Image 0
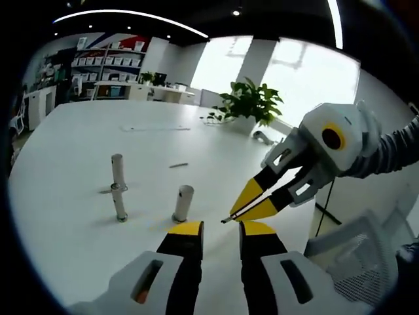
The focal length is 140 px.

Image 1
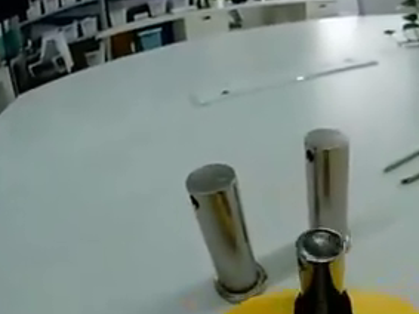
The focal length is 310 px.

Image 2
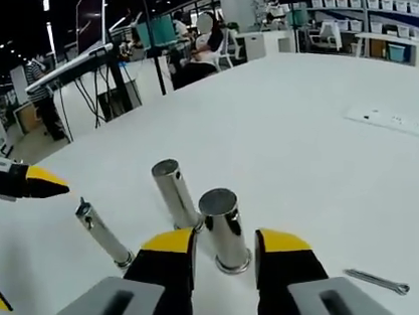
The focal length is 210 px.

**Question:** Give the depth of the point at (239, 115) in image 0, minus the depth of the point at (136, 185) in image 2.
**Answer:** 545 millimeters

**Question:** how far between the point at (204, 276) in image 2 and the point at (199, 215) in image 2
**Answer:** ~57 millimeters

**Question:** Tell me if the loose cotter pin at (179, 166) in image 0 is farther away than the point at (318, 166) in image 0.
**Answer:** yes

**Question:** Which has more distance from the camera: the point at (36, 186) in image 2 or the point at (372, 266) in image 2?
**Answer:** the point at (36, 186) in image 2

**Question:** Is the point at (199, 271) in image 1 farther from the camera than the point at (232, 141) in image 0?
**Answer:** no

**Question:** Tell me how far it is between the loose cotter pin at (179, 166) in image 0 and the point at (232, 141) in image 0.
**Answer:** ~364 millimeters

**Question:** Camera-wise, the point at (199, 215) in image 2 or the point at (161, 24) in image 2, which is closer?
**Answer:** the point at (199, 215) in image 2

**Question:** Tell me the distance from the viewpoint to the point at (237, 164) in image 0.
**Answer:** ~445 millimeters

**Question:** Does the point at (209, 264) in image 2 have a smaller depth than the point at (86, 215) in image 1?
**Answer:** yes

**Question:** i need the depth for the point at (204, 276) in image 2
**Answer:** ~134 millimeters

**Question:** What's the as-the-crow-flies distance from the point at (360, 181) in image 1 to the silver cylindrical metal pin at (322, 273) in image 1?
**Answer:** ~132 millimeters

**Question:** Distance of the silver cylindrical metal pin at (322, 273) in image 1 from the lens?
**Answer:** ~83 millimeters

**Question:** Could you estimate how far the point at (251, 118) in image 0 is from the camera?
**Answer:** ~807 millimeters

